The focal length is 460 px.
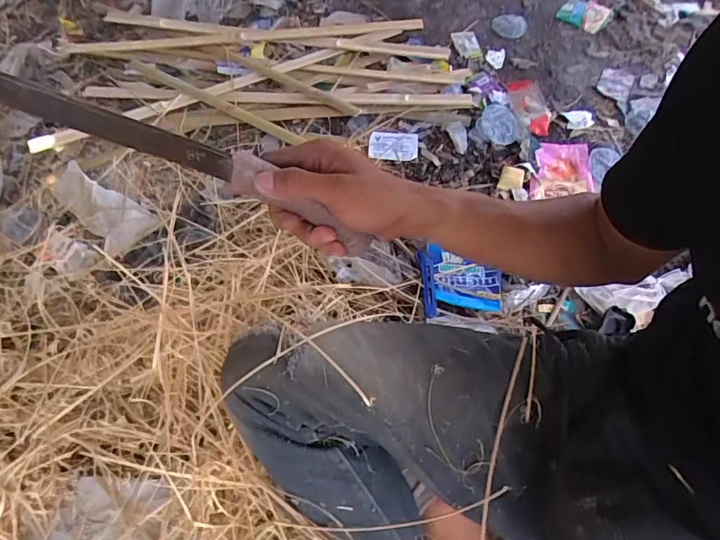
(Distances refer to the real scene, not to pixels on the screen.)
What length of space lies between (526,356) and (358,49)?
0.907 meters

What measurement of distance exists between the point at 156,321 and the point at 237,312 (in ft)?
0.385

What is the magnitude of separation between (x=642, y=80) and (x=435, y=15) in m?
0.515

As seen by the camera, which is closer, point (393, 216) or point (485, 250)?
point (393, 216)

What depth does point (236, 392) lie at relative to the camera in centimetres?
50.0

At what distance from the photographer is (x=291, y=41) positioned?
1149 millimetres

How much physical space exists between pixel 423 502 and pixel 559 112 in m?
0.876

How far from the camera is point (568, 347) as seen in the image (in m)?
0.517

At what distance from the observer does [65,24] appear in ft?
4.038

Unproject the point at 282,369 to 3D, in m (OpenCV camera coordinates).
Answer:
(-0.083, 0.107, 0.494)

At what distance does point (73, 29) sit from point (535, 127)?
3.904 feet

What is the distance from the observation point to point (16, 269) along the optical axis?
0.834m

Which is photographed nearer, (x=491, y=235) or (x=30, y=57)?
(x=491, y=235)

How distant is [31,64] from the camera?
115.5 centimetres

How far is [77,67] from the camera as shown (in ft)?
3.664

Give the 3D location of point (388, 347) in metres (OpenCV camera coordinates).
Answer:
(0.033, 0.087, 0.516)

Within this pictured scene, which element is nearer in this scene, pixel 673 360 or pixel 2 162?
pixel 673 360

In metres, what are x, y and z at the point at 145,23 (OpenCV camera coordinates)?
(-0.551, -0.635, 1.180)

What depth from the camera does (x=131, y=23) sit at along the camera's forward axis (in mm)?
1184

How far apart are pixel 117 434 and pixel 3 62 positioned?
1082 millimetres

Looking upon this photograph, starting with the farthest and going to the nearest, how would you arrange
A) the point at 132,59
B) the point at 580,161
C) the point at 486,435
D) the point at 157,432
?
the point at 132,59, the point at 580,161, the point at 157,432, the point at 486,435

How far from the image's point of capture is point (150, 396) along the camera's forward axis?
67.3 cm

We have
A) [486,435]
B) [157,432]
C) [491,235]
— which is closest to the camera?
[491,235]
